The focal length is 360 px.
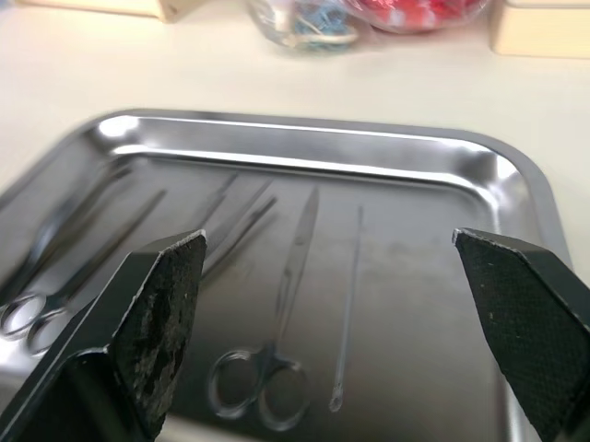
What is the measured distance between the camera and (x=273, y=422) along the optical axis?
13.3 cm

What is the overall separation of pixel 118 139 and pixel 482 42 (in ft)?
1.076

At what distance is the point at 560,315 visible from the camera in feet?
0.202

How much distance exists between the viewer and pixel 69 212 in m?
0.229

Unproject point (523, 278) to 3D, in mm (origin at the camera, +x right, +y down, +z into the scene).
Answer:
(46, 12, 72)

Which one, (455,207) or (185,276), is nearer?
(185,276)

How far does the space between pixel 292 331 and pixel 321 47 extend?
10.57 inches

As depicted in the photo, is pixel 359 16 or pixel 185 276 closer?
pixel 185 276

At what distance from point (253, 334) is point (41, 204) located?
6.42 inches

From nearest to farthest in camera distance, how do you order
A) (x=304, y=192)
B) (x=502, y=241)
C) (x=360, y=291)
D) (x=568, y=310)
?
1. (x=568, y=310)
2. (x=502, y=241)
3. (x=360, y=291)
4. (x=304, y=192)

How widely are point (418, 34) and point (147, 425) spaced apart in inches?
15.18

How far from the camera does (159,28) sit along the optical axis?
0.427 meters

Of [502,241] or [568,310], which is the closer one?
[568,310]

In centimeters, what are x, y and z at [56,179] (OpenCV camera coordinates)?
(-15.5, -2.6, 23.2)

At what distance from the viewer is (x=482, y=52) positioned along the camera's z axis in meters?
0.318

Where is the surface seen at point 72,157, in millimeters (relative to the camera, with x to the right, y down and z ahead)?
(-151, -43, 242)

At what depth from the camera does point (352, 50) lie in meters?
0.335

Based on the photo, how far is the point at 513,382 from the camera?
75 millimetres

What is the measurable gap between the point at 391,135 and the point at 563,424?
0.180 m

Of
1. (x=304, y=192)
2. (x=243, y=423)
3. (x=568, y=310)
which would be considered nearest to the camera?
(x=568, y=310)

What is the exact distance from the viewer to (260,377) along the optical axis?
0.478ft

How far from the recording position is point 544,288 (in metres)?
0.066

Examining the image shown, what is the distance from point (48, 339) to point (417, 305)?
17.0 centimetres
